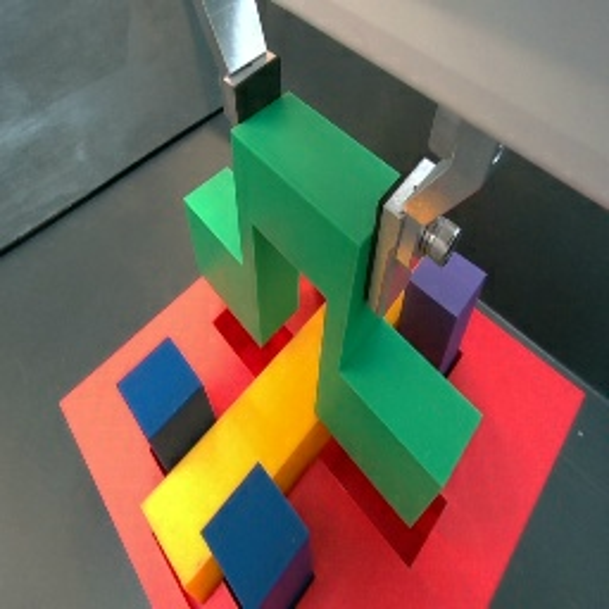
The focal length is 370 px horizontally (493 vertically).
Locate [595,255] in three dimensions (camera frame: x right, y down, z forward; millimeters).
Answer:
(203, -25, 250)

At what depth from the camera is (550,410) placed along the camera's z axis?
0.705ft

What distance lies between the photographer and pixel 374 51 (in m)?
0.080

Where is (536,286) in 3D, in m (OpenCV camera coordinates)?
(0.185, -0.010, 0.286)

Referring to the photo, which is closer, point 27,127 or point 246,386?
point 246,386

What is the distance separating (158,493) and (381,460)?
0.105m

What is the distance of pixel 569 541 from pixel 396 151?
0.853ft

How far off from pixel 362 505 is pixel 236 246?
15.1 cm

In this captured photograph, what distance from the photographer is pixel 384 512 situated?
9.39 inches

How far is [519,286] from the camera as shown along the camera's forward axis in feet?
0.967

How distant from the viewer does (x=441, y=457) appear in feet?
0.456

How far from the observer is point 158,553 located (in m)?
0.189

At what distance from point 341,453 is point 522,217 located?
189mm

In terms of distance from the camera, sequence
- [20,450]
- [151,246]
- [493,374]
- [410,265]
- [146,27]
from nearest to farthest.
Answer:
[410,265], [493,374], [20,450], [151,246], [146,27]

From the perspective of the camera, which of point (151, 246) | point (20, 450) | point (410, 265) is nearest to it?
point (410, 265)

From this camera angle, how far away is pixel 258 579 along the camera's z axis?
0.131m

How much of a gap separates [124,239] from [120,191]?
64 mm

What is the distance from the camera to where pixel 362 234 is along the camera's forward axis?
0.113 m

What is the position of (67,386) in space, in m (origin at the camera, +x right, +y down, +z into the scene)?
(-0.189, 0.051, 0.302)

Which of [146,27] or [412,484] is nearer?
[412,484]

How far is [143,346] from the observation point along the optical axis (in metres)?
0.251

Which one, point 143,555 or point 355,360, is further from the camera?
point 143,555

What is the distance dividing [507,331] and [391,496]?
19.6 cm
